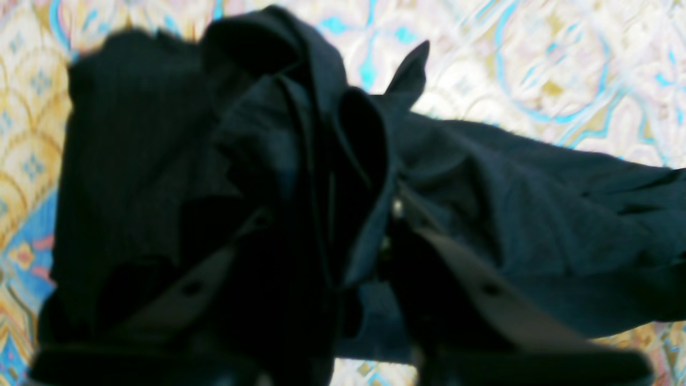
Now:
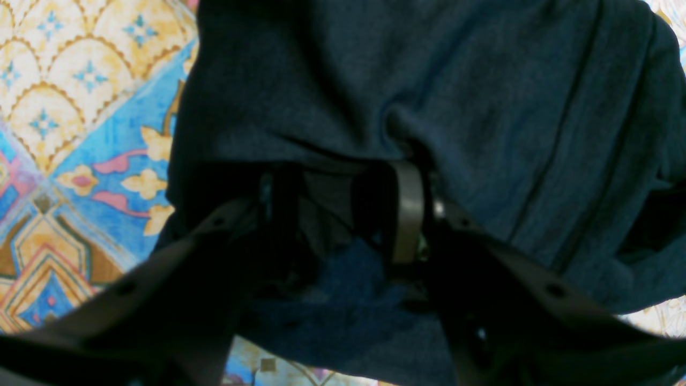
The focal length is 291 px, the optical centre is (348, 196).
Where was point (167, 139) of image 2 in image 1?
hidden
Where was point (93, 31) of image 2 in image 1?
[37, 131]
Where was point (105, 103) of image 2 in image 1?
[42, 190]
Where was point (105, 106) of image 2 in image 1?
[42, 193]
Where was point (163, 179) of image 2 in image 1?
hidden
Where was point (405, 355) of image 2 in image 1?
out of view
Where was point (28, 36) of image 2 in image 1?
out of view
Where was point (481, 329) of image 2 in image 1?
on the gripper
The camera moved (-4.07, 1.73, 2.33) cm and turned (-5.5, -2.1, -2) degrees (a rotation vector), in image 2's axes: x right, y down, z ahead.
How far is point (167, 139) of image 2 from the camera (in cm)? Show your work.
Same point in image 1: hidden, so can't triangulate
Depth ~ 12.6 cm
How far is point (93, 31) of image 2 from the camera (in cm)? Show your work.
Same point in image 1: (37, 131)
Lens distortion: small
Without the rotation = (37, 131) rotated by (5.5, 2.1, 2) degrees = (54, 93)
Disparity in y = 93 - 31 = 62 px
Pixels from centre = 93 - 196 = -103 px
Depth = (focal length * move down - pixels from centre * move ahead) / disparity = (291 * 1.73 - (-103) * 2.33) / 62 = (503.43 - (-239.99)) / 62 = 743.42 / 62 = 12.0 cm
